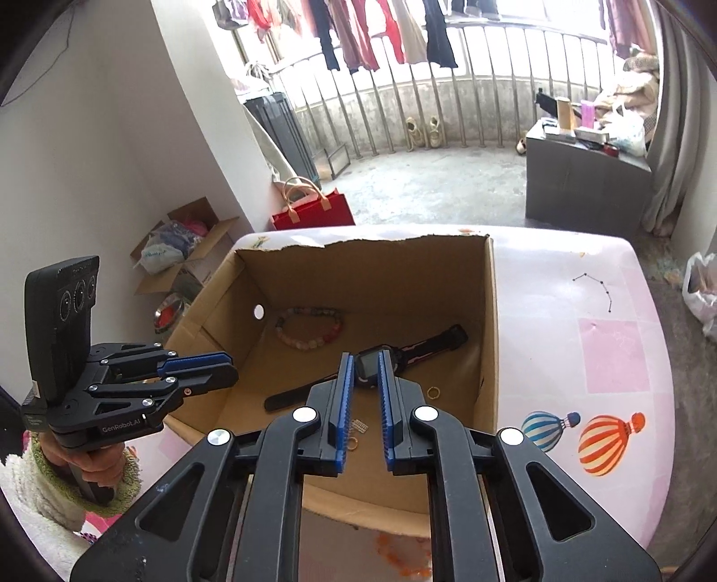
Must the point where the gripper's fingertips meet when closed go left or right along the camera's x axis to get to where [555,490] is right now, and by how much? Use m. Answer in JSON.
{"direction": "right", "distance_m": 0.044}

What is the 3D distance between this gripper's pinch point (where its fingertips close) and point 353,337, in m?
0.181

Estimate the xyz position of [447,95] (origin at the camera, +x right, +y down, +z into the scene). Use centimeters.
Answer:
(57.2, -138.4, 147.1)

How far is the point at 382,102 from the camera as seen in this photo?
164.1 cm

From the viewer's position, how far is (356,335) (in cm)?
30.9

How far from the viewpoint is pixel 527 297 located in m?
0.277

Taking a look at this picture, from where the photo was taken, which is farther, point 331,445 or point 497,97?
point 497,97

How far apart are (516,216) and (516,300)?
104.6 centimetres

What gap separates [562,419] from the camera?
0.587 feet

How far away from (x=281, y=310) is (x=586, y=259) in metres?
0.430

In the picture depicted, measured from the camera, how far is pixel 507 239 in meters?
0.346

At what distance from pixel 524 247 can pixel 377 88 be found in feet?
6.170

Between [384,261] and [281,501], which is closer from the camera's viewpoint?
[281,501]

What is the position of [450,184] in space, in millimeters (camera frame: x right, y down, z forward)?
(477, -621, 1408)

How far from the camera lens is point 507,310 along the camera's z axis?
27.4 centimetres

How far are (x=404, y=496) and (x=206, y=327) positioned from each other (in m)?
0.260

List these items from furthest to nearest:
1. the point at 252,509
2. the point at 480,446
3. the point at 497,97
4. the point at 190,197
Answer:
1. the point at 497,97
2. the point at 190,197
3. the point at 480,446
4. the point at 252,509

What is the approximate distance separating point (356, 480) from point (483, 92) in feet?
6.902

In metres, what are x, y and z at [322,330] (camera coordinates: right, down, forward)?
(-0.052, 0.043, 0.324)

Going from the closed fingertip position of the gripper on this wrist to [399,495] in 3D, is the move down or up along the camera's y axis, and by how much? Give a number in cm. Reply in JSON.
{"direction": "down", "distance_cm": 13.1}

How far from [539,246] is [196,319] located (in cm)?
43.9

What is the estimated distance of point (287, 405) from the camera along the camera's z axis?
268mm

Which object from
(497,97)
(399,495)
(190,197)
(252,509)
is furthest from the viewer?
(497,97)

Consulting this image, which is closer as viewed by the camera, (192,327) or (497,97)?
(192,327)

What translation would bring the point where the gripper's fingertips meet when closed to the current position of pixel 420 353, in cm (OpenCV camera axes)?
(5.3, 2.2, 13.3)

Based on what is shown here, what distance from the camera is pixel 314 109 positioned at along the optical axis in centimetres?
177.3

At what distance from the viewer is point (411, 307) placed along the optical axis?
295 millimetres
